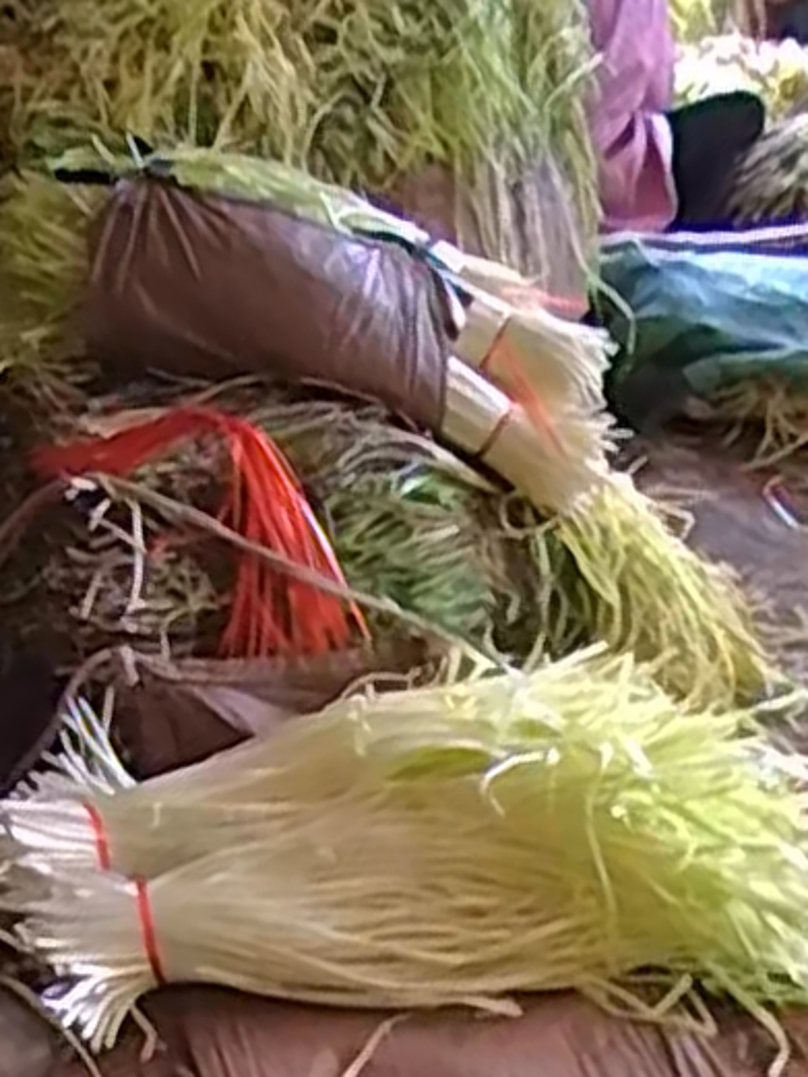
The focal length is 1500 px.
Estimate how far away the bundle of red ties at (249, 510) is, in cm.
121.0
